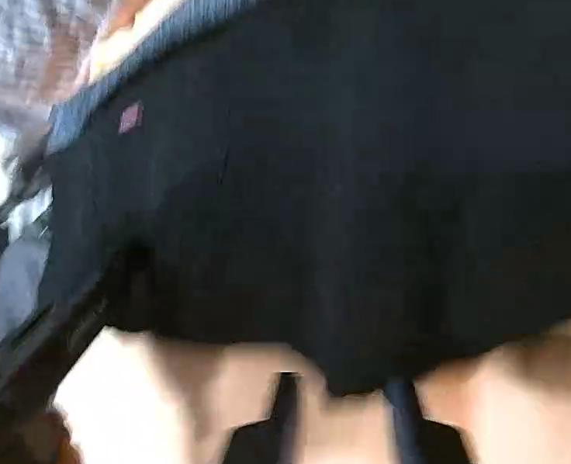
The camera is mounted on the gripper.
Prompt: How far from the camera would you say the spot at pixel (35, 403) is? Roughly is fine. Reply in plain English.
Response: The depth is 8 in.

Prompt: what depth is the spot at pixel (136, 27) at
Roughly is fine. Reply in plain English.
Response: About 14 in from the camera.

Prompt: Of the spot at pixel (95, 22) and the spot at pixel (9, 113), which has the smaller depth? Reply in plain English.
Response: The spot at pixel (95, 22) is closer.

